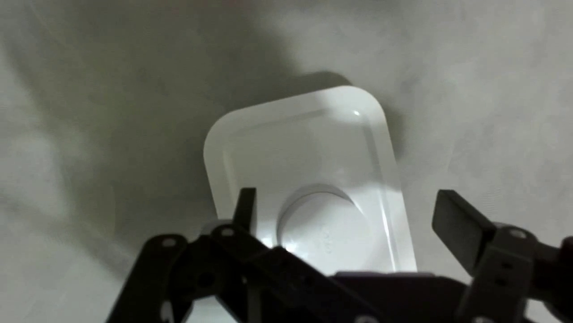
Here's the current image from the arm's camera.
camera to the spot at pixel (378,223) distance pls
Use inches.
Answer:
Its depth is about 7.7 inches.
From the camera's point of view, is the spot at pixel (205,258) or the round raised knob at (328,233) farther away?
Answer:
It would be the round raised knob at (328,233).
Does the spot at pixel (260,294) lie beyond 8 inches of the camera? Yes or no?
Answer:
No.
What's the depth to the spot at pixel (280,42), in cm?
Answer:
20.8 centimetres from the camera.
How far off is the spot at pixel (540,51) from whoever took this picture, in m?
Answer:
I'd say 0.242 metres.
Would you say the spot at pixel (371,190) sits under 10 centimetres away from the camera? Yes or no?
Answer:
No.
